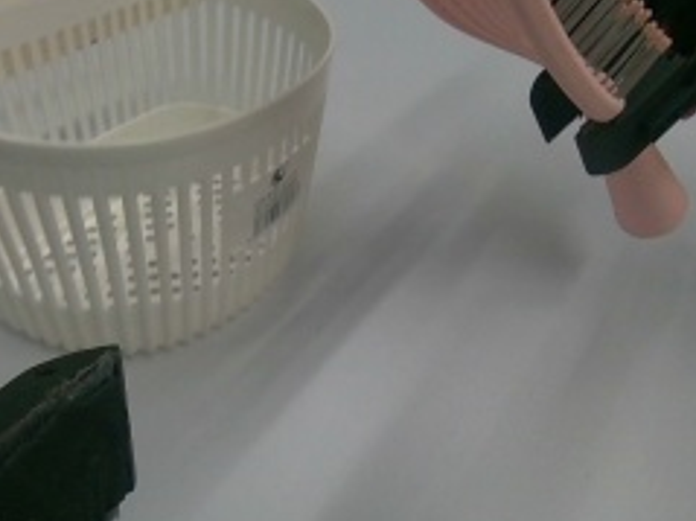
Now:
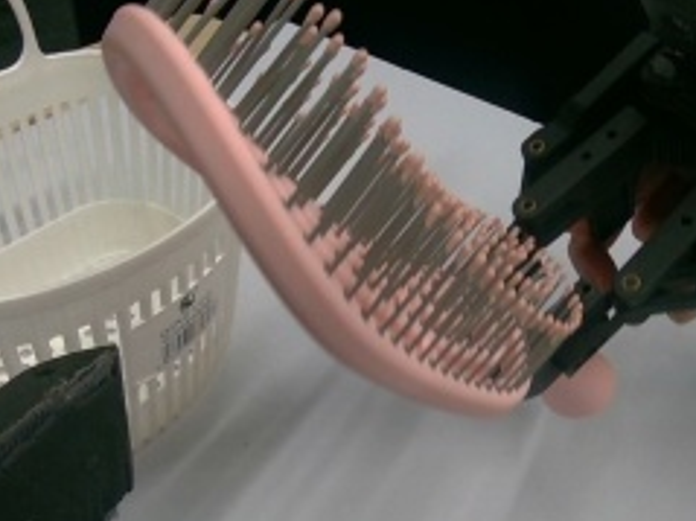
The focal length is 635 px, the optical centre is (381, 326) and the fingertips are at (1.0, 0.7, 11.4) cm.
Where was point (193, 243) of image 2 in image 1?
[288, 115]
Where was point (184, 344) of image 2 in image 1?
[271, 222]
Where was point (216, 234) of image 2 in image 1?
[306, 113]
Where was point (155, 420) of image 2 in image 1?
[240, 298]
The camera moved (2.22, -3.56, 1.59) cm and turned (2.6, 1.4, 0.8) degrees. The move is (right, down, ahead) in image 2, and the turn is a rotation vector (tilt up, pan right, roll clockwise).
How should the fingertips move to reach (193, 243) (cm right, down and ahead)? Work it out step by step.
In image 1: (288, 115)
Lens distortion: small
Corrected for the turn = (288, 115) rotated by (-2.6, -1.4, -0.8) degrees = (271, 147)
Parallax in y = 147 - 243 = -96 px
Pixels from centre = 147 - 326 = -179 px
Depth = (focal length × move down - pixels from centre × move ahead) / parallax = (635 × (-3.56) - (-179) × 1.59) / (-96) = (-2260.6 - (-284.61)) / (-96) = -1975.99 / (-96) = 20.6 cm
Right of the camera = (x - centre x) × depth / focal length = (193 - 381) × 20.6 / 635 = -6.1 cm
Down from the camera = (y - centre y) × depth / focal length = (243 - 326) × 20.6 / 635 = -2.7 cm
Offset = (right, down, depth) - fingertips = (-6.1, -2.7, 20.6) - (1.0, 0.7, 11.4) = (-7.1, -3.4, 9.2) cm
If I closed now, would that point be between the fingertips? no
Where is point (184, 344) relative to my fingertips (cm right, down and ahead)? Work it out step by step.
In image 1: (271, 222)
Lens distortion: small
Corrected for the turn = (271, 222) rotated by (-2.6, -1.4, -0.8) degrees = (254, 253)
Parallax in y = 253 - 344 = -91 px
Pixels from centre = 253 - 326 = -73 px
Depth = (focal length × move down - pixels from centre × move ahead) / parallax = (635 × (-3.56) - (-73) × 1.59) / (-91) = (-2260.6 - (-116.07)) / (-91) = -2144.53 / (-91) = 23.6 cm
Right of the camera = (x - centre x) × depth / focal length = (184 - 381) × 23.6 / 635 = -7.3 cm
Down from the camera = (y - centre y) × depth / focal length = (344 - 326) × 23.6 / 635 = 0.7 cm
Offset = (right, down, depth) - fingertips = (-7.3, 0.7, 23.6) - (1.0, 0.7, 11.4) = (-8.3, 0.0, 12.2) cm
If I closed now, would that point be between the fingertips? no
